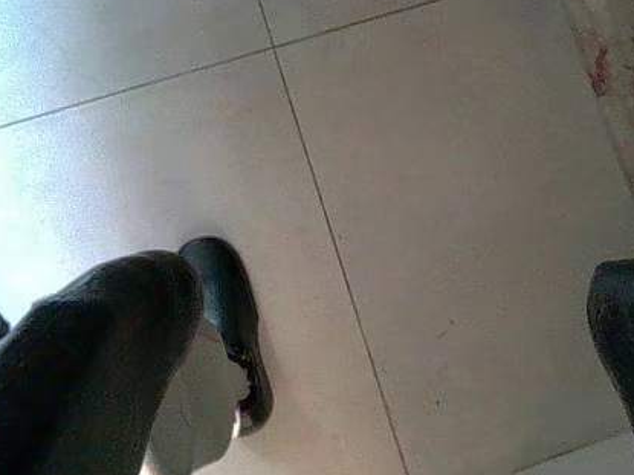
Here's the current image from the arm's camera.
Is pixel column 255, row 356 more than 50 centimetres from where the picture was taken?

yes

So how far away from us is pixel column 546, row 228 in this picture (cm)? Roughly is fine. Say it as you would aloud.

sixty-three centimetres

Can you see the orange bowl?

no

